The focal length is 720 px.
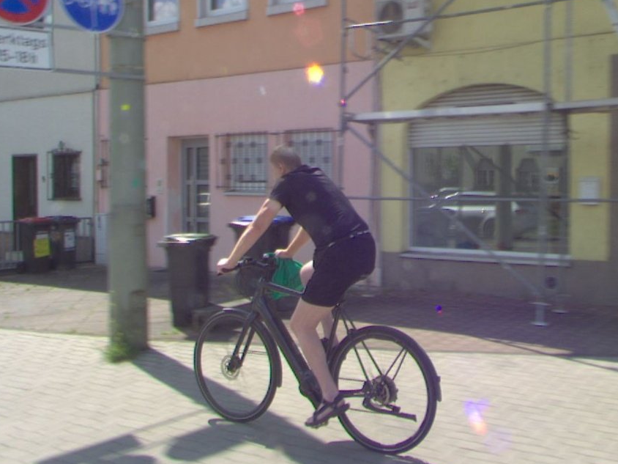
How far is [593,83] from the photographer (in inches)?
323

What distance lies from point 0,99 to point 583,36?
1257 cm

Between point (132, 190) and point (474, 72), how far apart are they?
15.7ft

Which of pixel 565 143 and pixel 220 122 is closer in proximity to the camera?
pixel 565 143

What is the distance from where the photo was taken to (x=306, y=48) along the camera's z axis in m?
11.0

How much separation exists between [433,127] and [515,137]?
1192mm

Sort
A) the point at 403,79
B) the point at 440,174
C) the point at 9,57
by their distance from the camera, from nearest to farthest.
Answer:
the point at 9,57
the point at 403,79
the point at 440,174

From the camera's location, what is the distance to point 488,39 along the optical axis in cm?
906

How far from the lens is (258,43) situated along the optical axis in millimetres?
11562

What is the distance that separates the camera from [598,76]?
815 cm

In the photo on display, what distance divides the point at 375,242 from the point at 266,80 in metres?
7.90

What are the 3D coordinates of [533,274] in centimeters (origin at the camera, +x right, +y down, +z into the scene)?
(282, 51, 878)

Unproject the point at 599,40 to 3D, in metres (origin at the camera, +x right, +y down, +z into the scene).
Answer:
(3.44, -2.17, 8.12)

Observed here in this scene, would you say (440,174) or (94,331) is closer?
(94,331)

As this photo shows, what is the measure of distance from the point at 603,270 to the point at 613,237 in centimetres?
41

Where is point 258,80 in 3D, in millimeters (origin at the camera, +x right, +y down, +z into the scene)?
(-788, -2316, 11503)

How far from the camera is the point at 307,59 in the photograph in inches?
431

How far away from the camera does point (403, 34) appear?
30.8ft

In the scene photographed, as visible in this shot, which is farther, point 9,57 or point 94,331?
point 94,331

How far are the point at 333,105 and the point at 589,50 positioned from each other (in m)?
3.85

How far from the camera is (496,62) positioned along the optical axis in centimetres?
897

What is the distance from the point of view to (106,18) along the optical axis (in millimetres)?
6427

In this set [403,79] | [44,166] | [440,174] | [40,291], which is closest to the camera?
[403,79]
